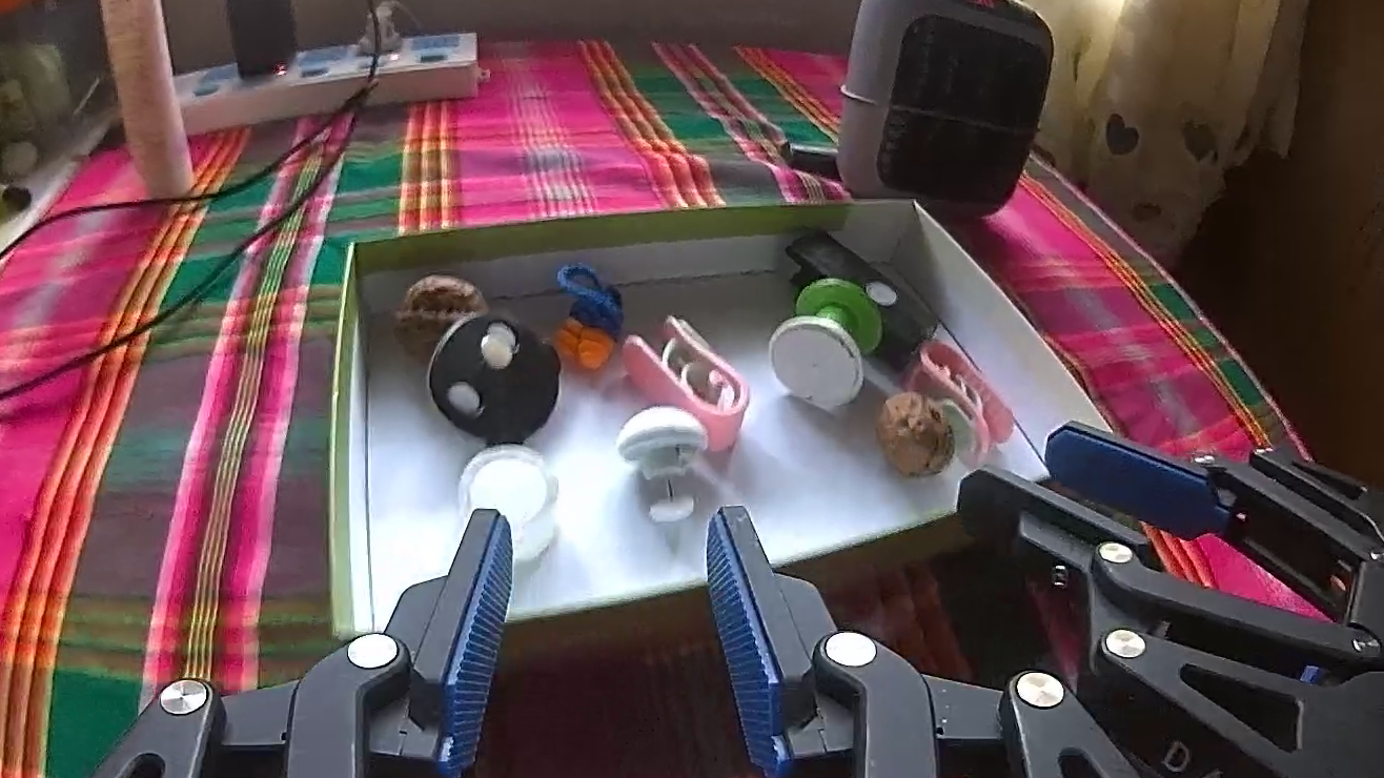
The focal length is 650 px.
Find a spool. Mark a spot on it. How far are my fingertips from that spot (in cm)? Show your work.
Where the fingertips would meet: pixel (607, 529), depth ≈ 13.1 cm
Spool: pixel (820, 346), depth ≈ 20.5 cm
Forward = object depth − fingertip depth = 20.5 − 13.1 = 7.4 cm
Right of the fingertips ≈ 7.0 cm
Down from the fingertips ≈ -3.9 cm
Distance = √(forward² + right² + down²) = √(7.4² + 7.0² + (-3.9)²) = 10.9 cm
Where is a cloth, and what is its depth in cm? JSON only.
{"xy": [114, 540], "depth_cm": 16.0}
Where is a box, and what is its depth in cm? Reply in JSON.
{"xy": [809, 474], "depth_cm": 19.9}
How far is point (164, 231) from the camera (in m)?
0.278
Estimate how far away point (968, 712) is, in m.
0.063
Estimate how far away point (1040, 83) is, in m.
0.266
